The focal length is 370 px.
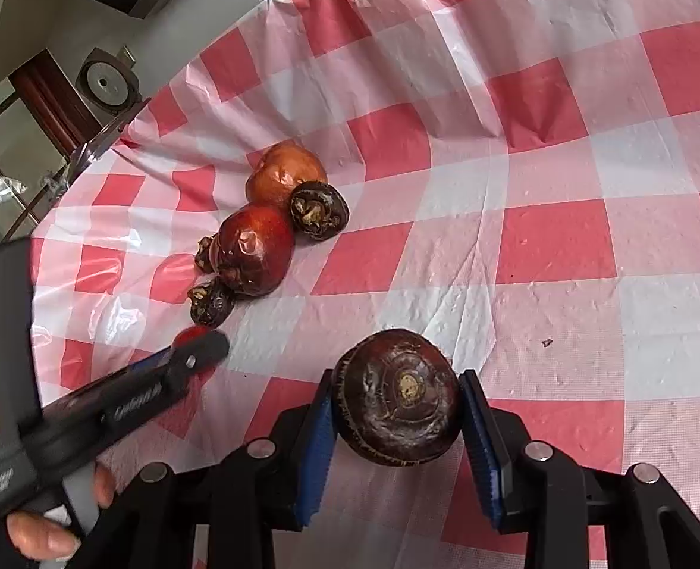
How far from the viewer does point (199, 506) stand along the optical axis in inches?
2.58

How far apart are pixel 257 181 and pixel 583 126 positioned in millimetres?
231

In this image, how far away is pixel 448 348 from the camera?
0.495 feet

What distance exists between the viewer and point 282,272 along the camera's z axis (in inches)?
9.57

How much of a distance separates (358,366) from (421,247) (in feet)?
0.376

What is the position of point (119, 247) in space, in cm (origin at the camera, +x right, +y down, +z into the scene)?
(-26.2, -4.2, 35.4)

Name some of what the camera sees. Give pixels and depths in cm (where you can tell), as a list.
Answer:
- large dark brown water chestnut (399, 404)
- cloth (663, 163): 14.2 cm

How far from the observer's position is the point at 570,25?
0.143 meters

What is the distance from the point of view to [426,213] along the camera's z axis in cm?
22.3

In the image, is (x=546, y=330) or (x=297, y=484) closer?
(x=297, y=484)

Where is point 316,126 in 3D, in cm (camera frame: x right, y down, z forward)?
(-3.0, -12.7, 27.8)

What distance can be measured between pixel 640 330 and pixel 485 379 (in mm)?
66

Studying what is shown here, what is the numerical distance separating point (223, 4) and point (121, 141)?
613 mm

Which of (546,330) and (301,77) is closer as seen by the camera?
(546,330)

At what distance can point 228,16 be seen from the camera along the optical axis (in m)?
0.721

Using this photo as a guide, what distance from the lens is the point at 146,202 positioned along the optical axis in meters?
0.367

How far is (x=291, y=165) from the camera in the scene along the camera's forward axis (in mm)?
265

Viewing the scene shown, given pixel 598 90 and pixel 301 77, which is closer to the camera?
pixel 598 90
